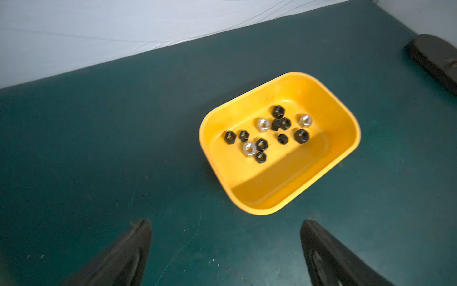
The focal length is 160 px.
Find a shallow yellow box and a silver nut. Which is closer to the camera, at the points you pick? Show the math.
Shallow yellow box: pixel (260, 187), depth ≈ 26.9 cm
Silver nut: pixel (262, 123), depth ≈ 32.0 cm
Comparison: 26.9 < 32.0
Closer to the camera: shallow yellow box
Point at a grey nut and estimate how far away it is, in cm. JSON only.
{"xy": [305, 121], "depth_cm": 32.9}
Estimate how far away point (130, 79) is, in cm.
35.0
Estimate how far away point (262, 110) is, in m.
0.33
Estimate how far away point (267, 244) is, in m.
0.24
